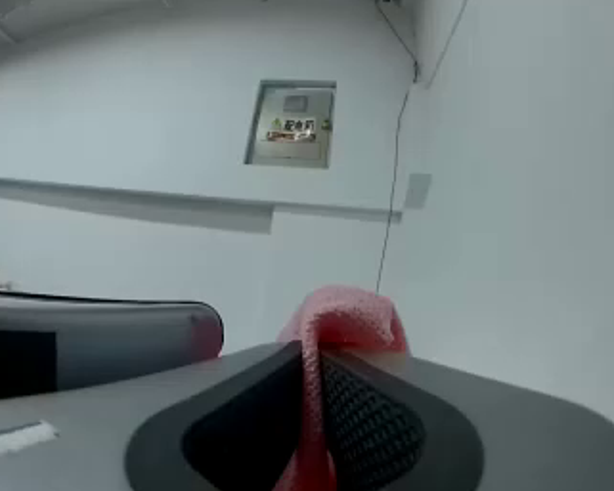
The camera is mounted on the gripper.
What depth does the camera see the pink cloth located at (x=345, y=318) at? No need to be exact. Don't use digits.
Eleven centimetres.
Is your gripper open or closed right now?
My gripper is closed around something.
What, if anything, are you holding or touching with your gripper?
A pink cloth
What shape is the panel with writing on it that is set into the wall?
The panel is rectangular.
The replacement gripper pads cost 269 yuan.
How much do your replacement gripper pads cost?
They cost 269 yuan.
Checking: how far is the pink cloth located at (x=345, y=318) from the surface at (x=197, y=144)? No need to be exact. Don't use digits.
One hundred seventy-two centimetres.
